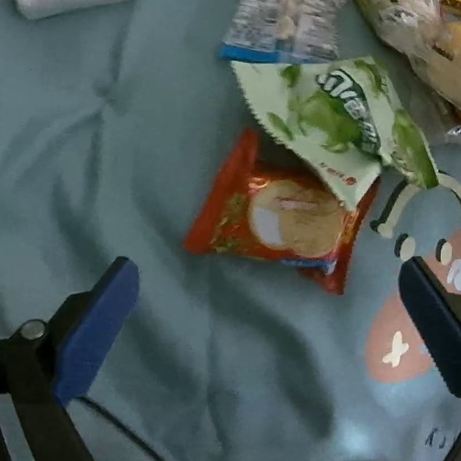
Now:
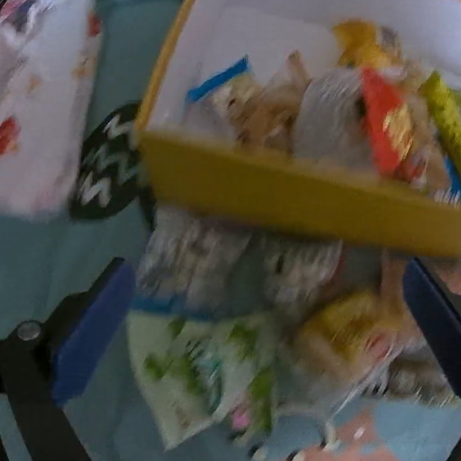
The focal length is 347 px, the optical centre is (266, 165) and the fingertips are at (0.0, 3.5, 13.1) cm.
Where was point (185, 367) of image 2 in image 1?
[325, 103]
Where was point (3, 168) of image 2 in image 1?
out of view
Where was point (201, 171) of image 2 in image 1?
out of view
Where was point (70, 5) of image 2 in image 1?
out of view
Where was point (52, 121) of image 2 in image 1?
out of view
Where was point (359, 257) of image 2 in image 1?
[448, 13]
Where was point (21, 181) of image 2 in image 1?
out of view
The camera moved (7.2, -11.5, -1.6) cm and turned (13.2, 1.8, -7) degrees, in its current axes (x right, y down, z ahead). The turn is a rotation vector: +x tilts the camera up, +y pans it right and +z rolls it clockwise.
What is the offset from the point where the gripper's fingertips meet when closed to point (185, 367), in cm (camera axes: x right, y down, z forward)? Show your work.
In image 1: (325, 103)
Lens distortion: too large to triangulate
Depth ≈ 17.8 cm
Right of the camera ≈ -4.8 cm
Down from the camera ≈ 12.1 cm
From the fingertips = (right, down, depth) - fingertips = (-4.8, 12.1, 17.8) - (0.0, 3.5, 13.1) = (-4.8, 8.6, 4.7) cm
Between the fingers? no
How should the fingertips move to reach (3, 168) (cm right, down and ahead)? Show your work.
In image 1: out of view, so can't triangulate
Depth ≈ 19.0 cm
Right of the camera ≈ -18.3 cm
Down from the camera ≈ 0.2 cm
From the fingertips = (right, down, depth) - fingertips = (-18.3, 0.2, 19.0) - (0.0, 3.5, 13.1) = (-18.3, -3.3, 5.9) cm
Between the fingers? no
